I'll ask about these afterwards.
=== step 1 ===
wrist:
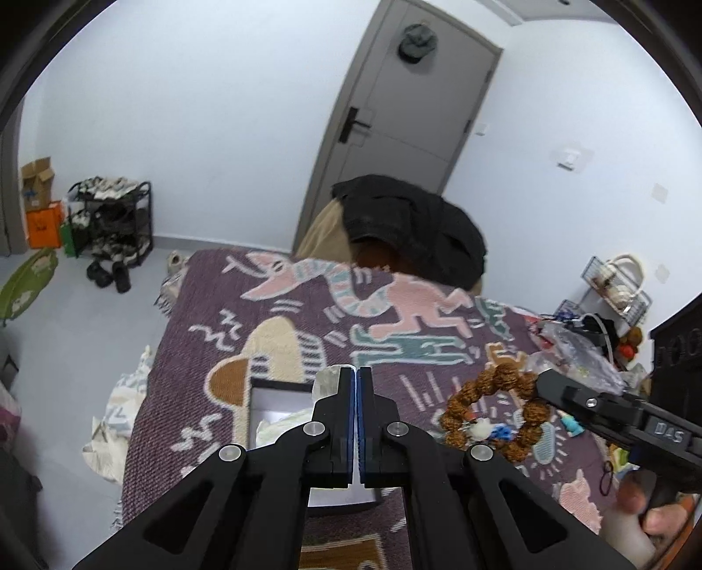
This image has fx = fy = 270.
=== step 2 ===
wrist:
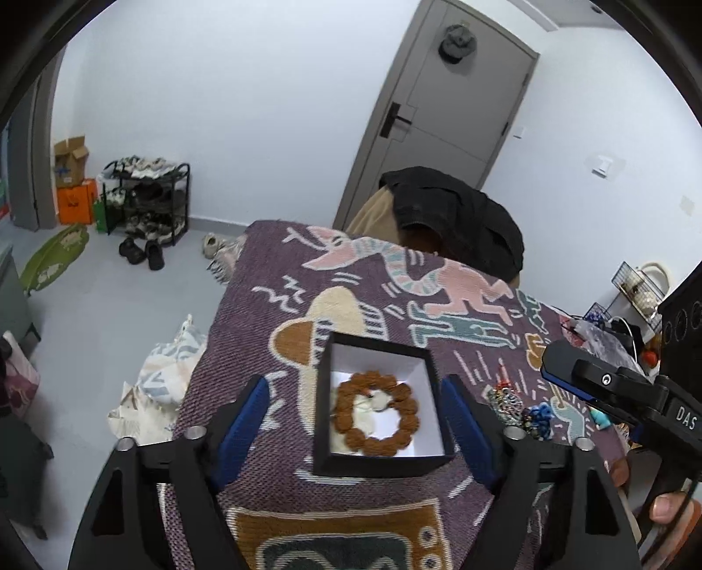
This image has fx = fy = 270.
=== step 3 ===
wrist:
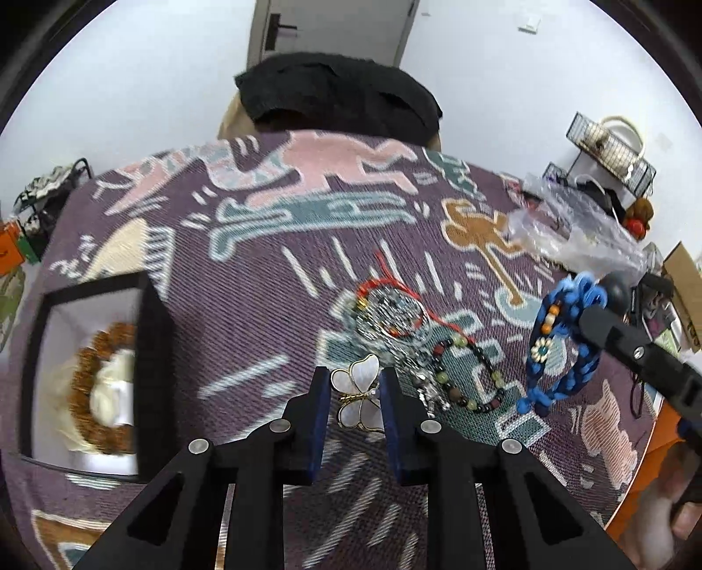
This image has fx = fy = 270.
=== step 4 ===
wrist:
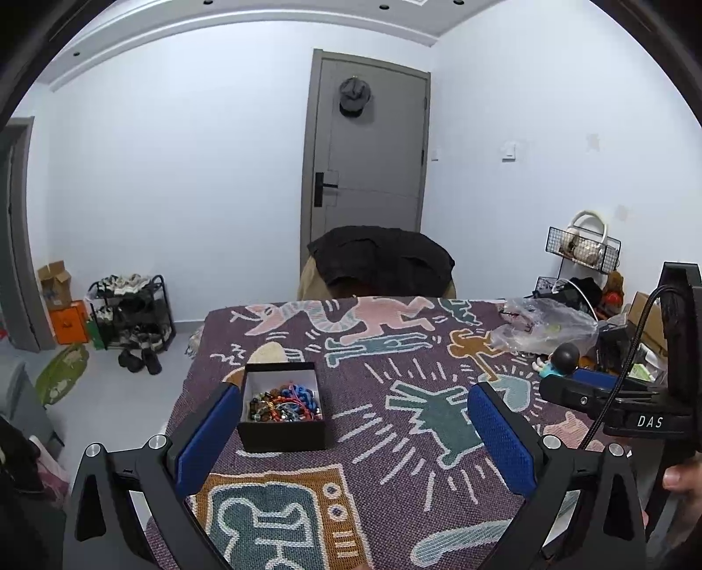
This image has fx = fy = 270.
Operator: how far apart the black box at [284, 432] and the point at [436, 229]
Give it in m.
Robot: 1.727 meters
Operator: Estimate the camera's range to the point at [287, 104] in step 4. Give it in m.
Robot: 1.349 meters
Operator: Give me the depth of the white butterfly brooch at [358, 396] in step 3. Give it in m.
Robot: 0.125 meters
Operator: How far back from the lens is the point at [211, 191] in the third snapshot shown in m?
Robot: 0.268 meters
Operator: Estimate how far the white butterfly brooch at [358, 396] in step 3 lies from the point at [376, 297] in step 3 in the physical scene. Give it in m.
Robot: 0.098 meters
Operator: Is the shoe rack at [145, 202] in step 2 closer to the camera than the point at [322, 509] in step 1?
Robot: no
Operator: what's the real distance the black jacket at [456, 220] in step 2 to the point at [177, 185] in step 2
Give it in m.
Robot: 1.622 meters
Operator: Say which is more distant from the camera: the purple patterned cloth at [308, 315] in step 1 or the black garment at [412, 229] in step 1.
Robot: the black garment
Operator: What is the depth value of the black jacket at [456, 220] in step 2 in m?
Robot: 0.699 meters
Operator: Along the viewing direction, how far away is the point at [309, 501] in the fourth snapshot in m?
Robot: 0.232 meters
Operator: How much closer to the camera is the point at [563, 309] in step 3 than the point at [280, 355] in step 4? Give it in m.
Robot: 0.374 meters
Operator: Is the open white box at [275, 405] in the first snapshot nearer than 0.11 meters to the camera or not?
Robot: no
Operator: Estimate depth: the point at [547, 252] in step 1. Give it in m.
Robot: 0.945 meters
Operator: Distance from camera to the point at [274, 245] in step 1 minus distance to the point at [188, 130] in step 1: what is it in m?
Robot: 0.655 meters
